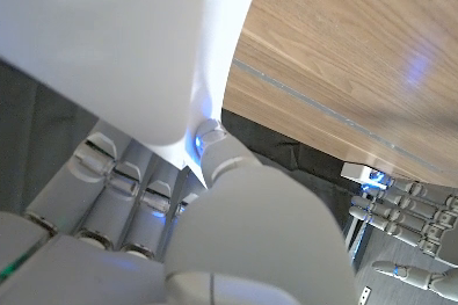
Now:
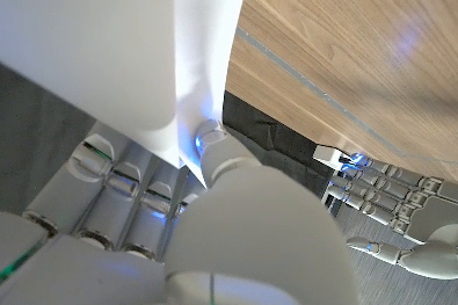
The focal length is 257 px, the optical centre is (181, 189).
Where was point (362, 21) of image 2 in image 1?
[378, 61]
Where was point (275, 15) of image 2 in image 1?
[289, 59]
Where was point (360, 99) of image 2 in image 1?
[385, 123]
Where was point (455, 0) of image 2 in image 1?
out of view
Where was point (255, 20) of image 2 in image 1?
[270, 63]
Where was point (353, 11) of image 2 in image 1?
[367, 54]
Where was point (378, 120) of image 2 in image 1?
[408, 141]
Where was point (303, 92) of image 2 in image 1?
[324, 118]
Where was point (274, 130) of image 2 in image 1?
[297, 150]
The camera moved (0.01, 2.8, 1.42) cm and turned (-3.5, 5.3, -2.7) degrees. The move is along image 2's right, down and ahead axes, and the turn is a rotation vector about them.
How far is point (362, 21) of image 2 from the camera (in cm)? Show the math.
In image 1: (378, 61)
Lens distortion: small, but non-square pixels can throw off triangulation
Depth by eye ≈ 25.6 cm
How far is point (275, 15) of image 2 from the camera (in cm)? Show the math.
In image 1: (289, 59)
Lens distortion: small, but non-square pixels can throw off triangulation
Depth by eye ≈ 29.9 cm
